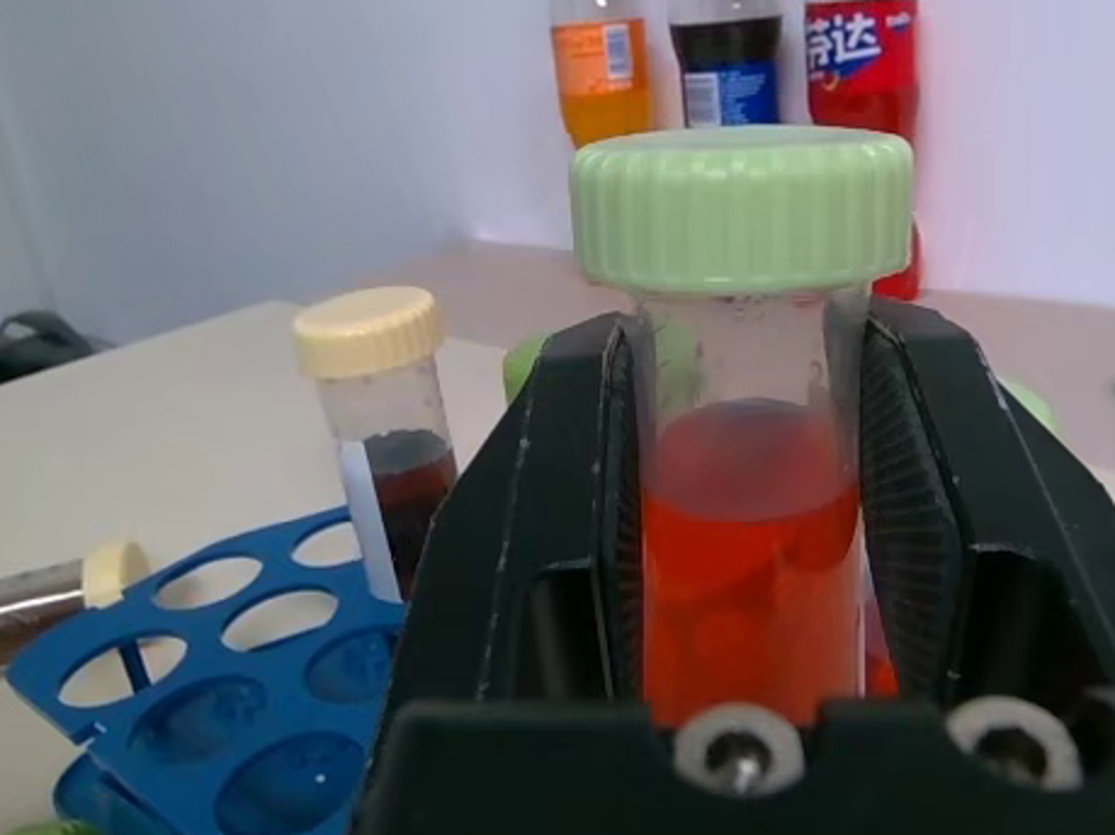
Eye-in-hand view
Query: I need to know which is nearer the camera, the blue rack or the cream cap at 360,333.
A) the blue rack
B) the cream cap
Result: A
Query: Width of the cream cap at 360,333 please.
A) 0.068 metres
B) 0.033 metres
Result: B
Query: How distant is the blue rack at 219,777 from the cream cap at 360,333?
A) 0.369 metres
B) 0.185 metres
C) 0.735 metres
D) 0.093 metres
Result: D
